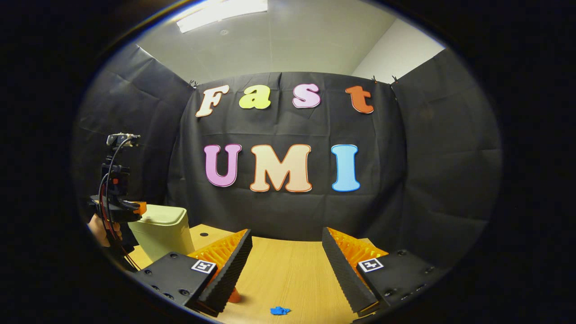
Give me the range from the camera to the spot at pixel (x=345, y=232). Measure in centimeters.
Looks like 76.2 cm.
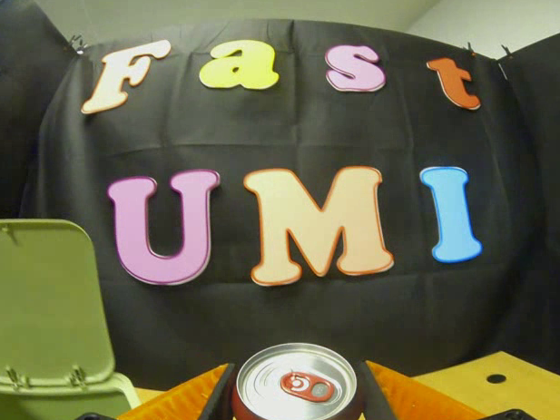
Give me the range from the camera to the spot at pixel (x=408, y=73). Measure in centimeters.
Looks like 74.8 cm.
